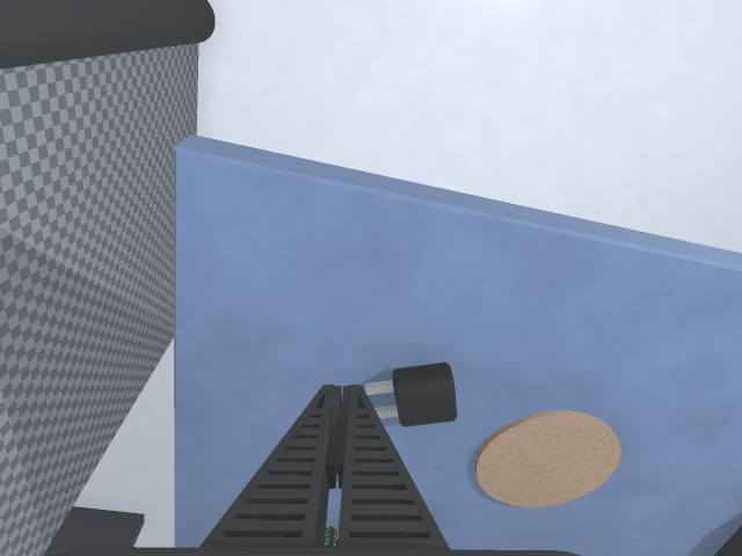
Query: How far is the coaster near column 547, row 459 laterally from where the fingertips are?
A: right by 136mm
B: left by 136mm
Result: A
Query: What's the depth of the coaster near column 547, row 459 in this frame?
A: 319mm
B: 639mm
Result: A
Query: does the plug near column 419, row 395 fall within 80mm of gripper tips
A: Yes
B: No
Result: B
Query: gripper pushed 50mm where it points... still short of the surface at column 612, row 529?
A: No
B: Yes
Result: B
